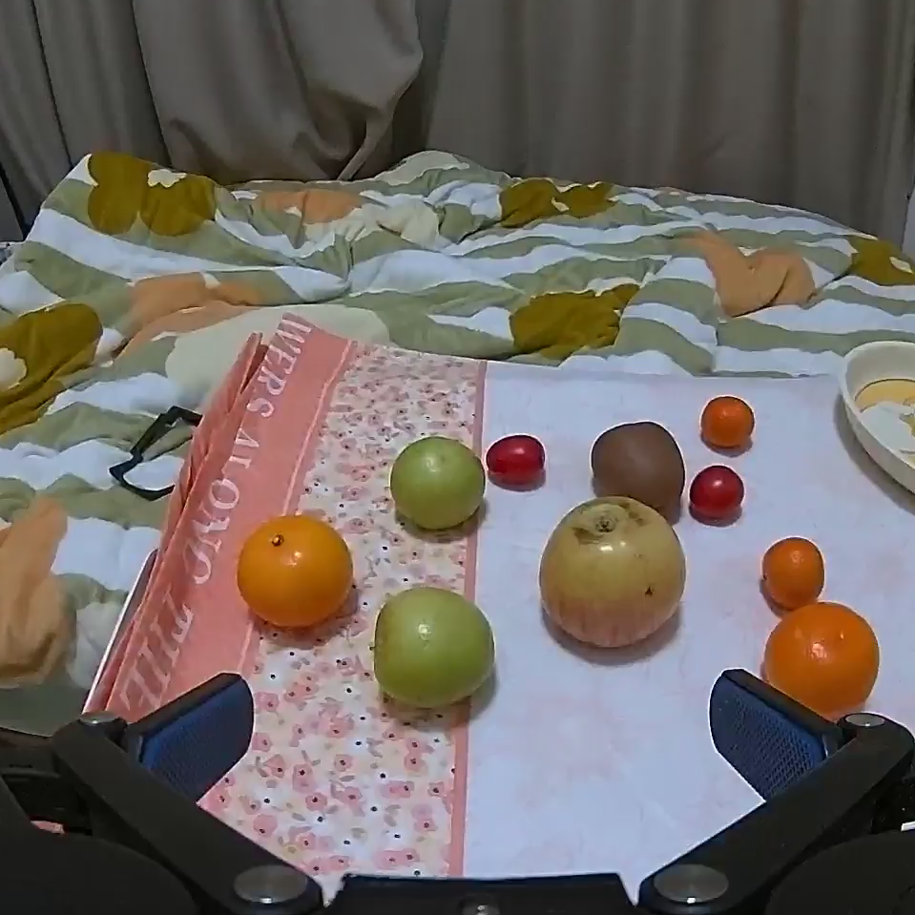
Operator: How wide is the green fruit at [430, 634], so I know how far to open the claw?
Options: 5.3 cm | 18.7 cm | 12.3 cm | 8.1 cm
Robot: 5.3 cm
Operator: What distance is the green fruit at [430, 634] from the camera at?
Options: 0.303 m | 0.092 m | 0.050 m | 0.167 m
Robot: 0.303 m
